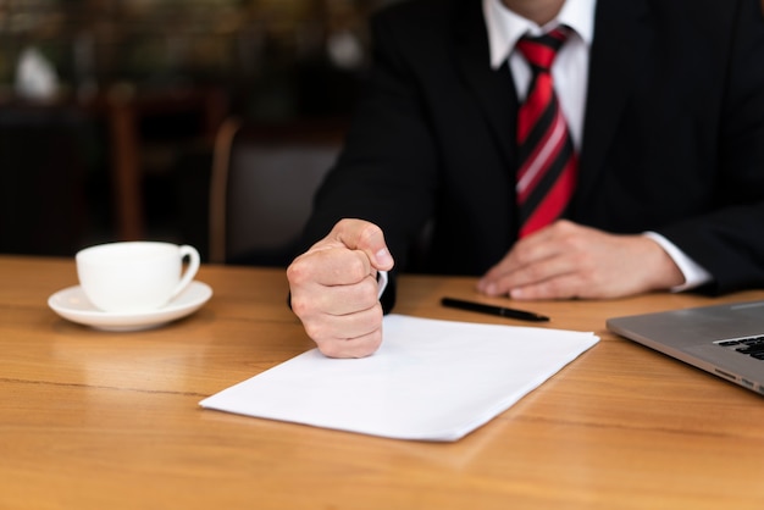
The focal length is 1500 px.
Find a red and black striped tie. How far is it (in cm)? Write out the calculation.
Pixel: (542, 140)
Edge pixels: (542, 35), (542, 226)
Apparent span = 226 - 35 = 191 px
Actual span ≈ 23.8 cm
Depth = focal length × actual span / apparent span = 1500 × 23.8 / 191 = 186.9 cm
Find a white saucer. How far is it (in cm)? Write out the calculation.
Pixel: (132, 320)
Edge pixels: (48, 305), (211, 295)
Apparent span = √((211 - 48)² + (305 - 295)²) = 163 px
Actual span ≈ 15.8 cm
Depth = focal length × actual span / apparent span = 1500 × 15.8 / 163 = 145.4 cm
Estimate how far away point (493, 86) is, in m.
1.909
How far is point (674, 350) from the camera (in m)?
1.300
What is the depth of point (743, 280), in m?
1.582
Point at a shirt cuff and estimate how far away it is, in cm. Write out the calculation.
Pixel: (682, 264)
Edge pixels: (652, 232), (701, 284)
Apparent span = √((701 - 652)² + (284 - 232)²) = 71 px
Actual span ≈ 7.6 cm
Depth = focal length × actual span / apparent span = 1500 × 7.6 / 71 = 160.6 cm
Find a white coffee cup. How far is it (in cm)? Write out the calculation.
Pixel: (134, 275)
Edge pixels: (79, 280), (198, 269)
Apparent span = √((198 - 79)² + (280 - 269)²) = 120 px
Actual span ≈ 11.4 cm
Depth = focal length × actual span / apparent span = 1500 × 11.4 / 120 = 142.5 cm
